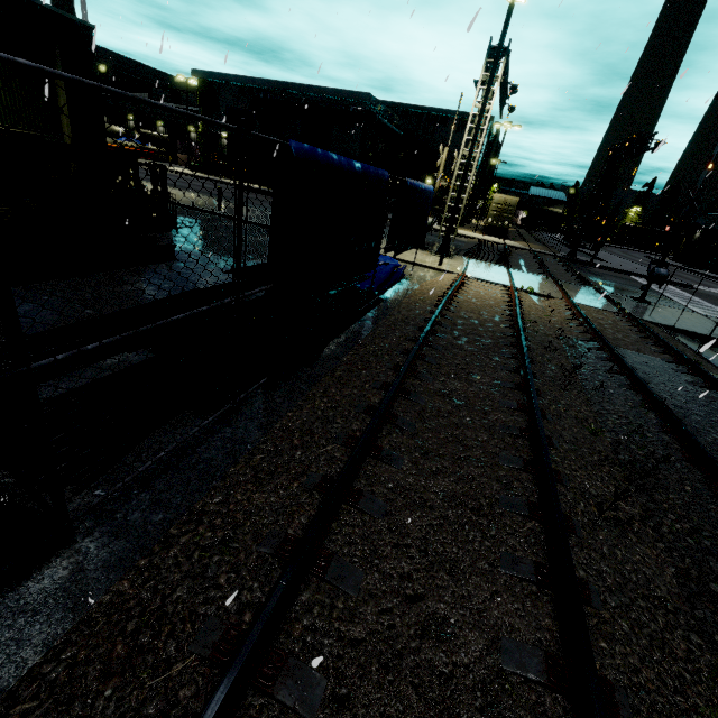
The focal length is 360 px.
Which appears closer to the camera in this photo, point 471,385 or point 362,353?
point 471,385

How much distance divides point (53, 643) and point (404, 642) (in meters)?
2.28

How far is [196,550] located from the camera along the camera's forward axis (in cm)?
288

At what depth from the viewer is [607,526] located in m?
3.86

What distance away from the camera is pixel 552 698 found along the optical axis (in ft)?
7.75

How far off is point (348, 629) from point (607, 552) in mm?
2719

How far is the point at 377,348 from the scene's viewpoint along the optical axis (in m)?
7.02

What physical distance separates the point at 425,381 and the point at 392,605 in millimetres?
3711

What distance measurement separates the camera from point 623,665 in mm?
2607

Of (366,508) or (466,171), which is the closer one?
(366,508)

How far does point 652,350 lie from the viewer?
10180 millimetres

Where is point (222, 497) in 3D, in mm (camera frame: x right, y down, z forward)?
(-1291, 1312, 3400)

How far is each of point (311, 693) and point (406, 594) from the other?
0.94 metres

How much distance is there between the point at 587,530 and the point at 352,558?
8.27 feet

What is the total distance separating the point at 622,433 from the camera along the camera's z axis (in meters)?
5.82

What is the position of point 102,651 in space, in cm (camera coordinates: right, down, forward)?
(-159, 181, 223)

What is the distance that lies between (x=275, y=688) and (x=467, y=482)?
104 inches

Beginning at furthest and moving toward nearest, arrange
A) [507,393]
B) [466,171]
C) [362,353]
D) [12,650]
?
[466,171], [362,353], [507,393], [12,650]

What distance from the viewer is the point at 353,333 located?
7.77 m

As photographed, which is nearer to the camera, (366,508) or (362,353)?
(366,508)

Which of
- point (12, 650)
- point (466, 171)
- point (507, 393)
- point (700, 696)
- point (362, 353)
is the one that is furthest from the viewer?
point (466, 171)

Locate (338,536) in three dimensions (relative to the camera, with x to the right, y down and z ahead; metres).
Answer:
(-0.18, 1.55, 3.13)

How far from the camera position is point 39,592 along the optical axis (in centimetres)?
252
